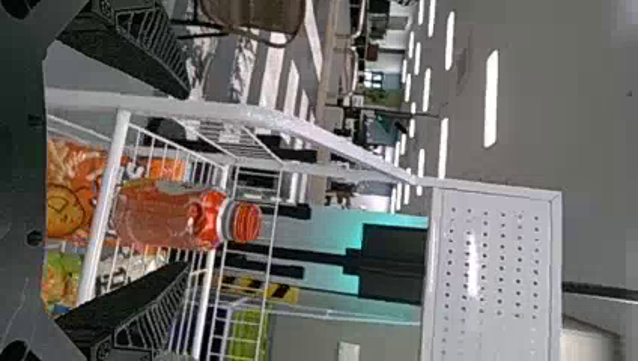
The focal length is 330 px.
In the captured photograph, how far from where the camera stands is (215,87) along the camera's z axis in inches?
93.31

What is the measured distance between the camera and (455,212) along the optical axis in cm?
49.6

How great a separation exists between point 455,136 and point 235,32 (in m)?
4.837

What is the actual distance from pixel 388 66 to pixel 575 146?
8373mm

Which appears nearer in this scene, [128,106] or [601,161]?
[128,106]

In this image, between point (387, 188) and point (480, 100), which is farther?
point (387, 188)

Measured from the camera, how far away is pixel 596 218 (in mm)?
2184

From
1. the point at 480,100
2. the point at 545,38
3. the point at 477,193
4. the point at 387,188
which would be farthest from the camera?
the point at 387,188

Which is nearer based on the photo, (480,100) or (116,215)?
(116,215)

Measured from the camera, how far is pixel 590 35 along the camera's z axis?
2.577m

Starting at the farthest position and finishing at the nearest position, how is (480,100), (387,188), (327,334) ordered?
(387,188)
(480,100)
(327,334)

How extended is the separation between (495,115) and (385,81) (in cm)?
648.3

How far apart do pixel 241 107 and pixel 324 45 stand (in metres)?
6.992

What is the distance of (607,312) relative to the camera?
6.482ft

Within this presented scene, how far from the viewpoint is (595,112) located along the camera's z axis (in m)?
2.363

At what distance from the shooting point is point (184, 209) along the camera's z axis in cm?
28.8

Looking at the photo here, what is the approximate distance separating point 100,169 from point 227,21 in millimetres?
1386

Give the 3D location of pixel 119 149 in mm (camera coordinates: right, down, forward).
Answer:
(-185, -27, 300)

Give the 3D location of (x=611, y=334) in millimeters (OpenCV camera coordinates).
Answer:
(1706, 908, 1887)

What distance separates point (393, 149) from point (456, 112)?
3.136 metres

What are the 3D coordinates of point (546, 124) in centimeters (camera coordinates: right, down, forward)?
(206.0, -49.9, 292.0)

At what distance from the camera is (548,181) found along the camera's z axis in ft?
9.075

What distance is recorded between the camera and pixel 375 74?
33.473 feet
